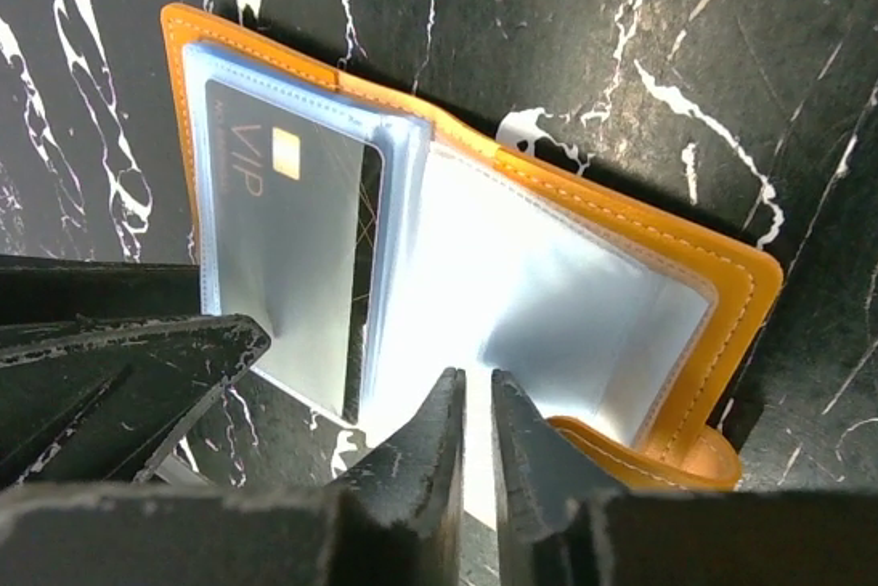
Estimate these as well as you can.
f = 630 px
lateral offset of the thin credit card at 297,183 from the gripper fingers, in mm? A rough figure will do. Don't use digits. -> left: forty-three millimetres
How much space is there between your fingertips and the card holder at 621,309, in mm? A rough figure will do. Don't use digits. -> forty-four millimetres
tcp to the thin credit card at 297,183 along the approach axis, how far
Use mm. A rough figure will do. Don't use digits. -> thirty-seven millimetres
